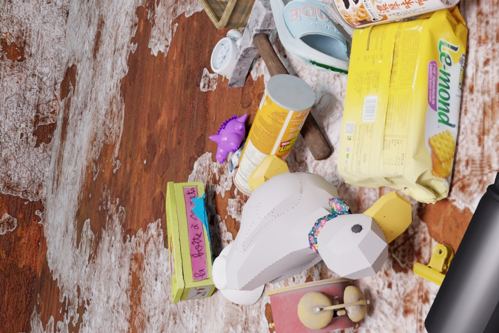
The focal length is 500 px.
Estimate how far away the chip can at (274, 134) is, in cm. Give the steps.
Edges: (298, 78), (244, 194)
True size across the view ~ 20.5 cm
Size in the image = sqrt((298 - 244)**2 + (194 - 78)**2) = 128 px
Distance = focal length * true size / size in the image = 500 * 20.5 / 128 = 80.1 cm
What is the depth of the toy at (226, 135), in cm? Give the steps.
Edges: (247, 114), (220, 163)
True size across the view ~ 11.0 cm
Size in the image = sqrt((247 - 220)**2 + (163 - 114)**2) = 56 px
Distance = focal length * true size / size in the image = 500 * 11.0 / 56 = 98.2 cm
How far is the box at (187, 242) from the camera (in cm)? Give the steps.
Edges: (186, 182), (194, 299)
True size across the view ~ 23.9 cm
Size in the image = sqrt((194 - 186)**2 + (299 - 182)**2) = 117 px
Distance = focal length * true size / size in the image = 500 * 23.9 / 117 = 102.1 cm
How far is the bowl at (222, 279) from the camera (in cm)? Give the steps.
Edges: (220, 252), (255, 302)
True size across the view ~ 11.1 cm
Size in the image = sqrt((255 - 220)**2 + (302 - 252)**2) = 61 px
Distance = focal length * true size / size in the image = 500 * 11.1 / 61 = 91.0 cm
